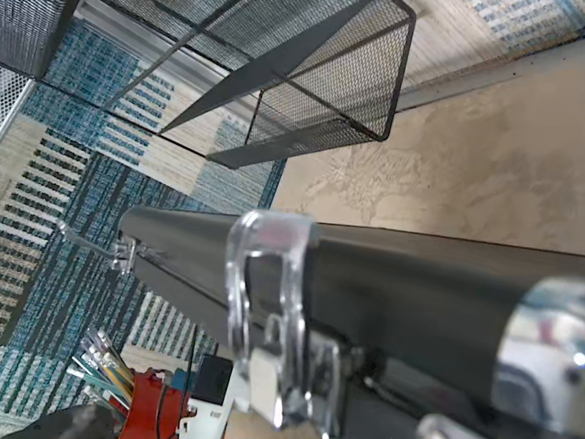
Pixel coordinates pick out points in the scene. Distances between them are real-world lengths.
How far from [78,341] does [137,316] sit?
7.7 cm

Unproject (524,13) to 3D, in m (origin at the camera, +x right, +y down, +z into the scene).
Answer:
(0.202, -0.167, 0.388)

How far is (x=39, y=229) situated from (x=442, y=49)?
549 millimetres

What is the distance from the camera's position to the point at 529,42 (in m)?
0.41

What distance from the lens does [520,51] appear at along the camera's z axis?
427 millimetres

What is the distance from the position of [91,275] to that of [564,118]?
2.009 feet

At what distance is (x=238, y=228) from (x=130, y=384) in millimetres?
513

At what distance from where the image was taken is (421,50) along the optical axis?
19.30 inches

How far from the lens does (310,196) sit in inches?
25.48

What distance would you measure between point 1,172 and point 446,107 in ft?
1.82

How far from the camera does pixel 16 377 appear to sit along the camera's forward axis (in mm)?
666

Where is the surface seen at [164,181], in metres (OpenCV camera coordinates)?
(-0.187, -0.057, 0.745)

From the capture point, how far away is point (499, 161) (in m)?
0.39

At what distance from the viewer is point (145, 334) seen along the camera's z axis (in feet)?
2.42

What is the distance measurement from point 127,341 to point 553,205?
1.959 ft

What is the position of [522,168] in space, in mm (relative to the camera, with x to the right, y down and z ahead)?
(183, -38, 364)

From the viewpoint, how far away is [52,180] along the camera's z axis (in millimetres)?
678

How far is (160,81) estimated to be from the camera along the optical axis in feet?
2.42
